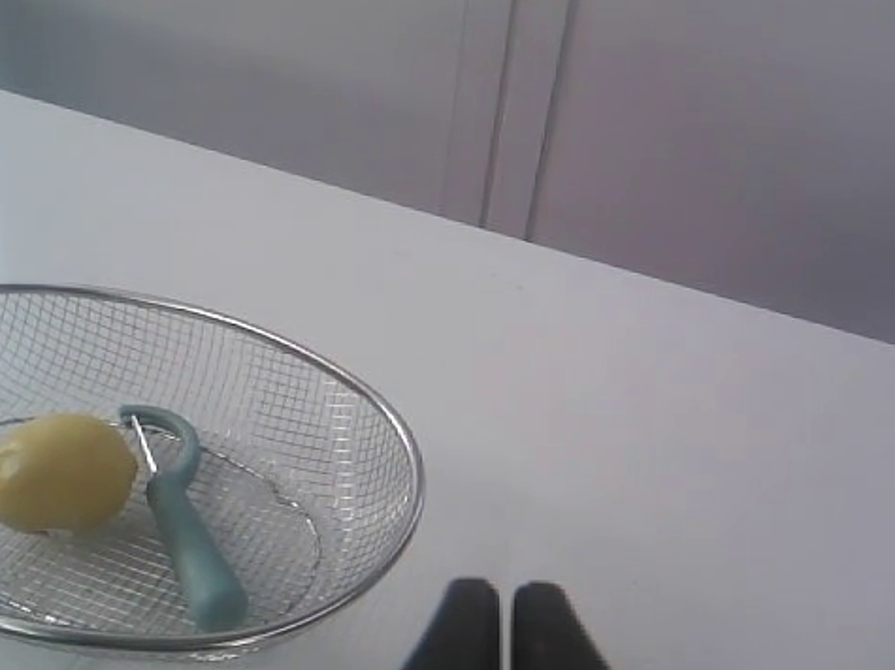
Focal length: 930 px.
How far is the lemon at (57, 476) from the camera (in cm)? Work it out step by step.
Physical span ≈ 5.4 cm
Edge pixels: (57, 414), (57, 529)
Apparent span = 529 − 414 = 115 px
Depth = focal length × physical span ÷ apparent span = 930 × 5.4 ÷ 115 = 43.7 cm
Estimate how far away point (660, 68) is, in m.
1.093
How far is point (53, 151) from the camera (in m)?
0.776
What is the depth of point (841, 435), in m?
0.628
